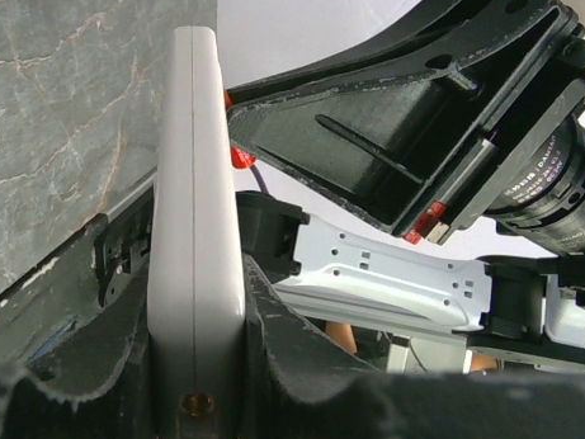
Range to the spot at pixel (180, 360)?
~8.9 cm
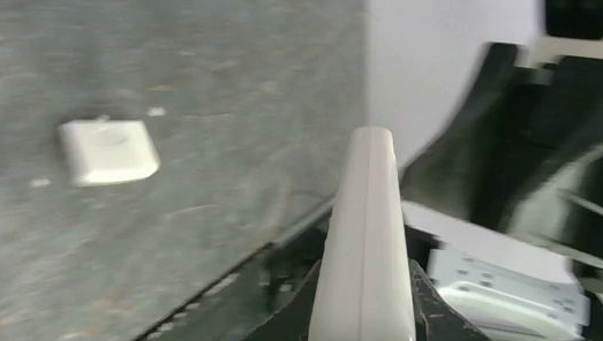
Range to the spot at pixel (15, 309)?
~27.7 cm
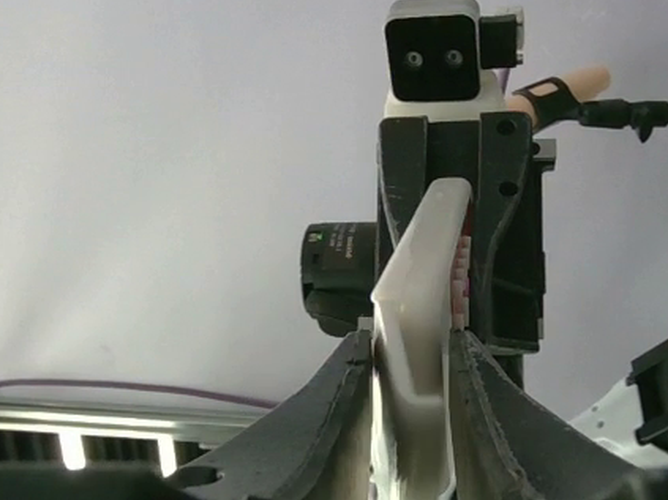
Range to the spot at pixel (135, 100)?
~77.5 cm
